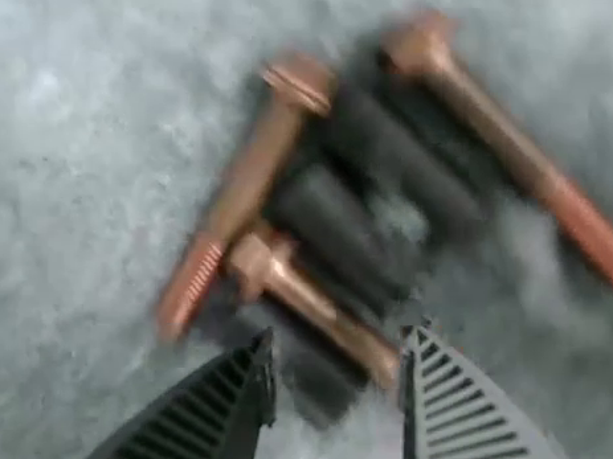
The range from the camera to point (370,409) is fifteen centimetres.
From point (45,365) to point (370,409) it is nine centimetres.
Relative to the camera, point (241,263) sits at a depth of fourteen centimetres.
Taking depth into account, point (461,251) and point (1,455) are fourteen centimetres apart.
Along the camera's viewing axis, point (1,455) is seventeen centimetres out.
Measured point to point, point (81,345) and point (137,221) are four centimetres apart.
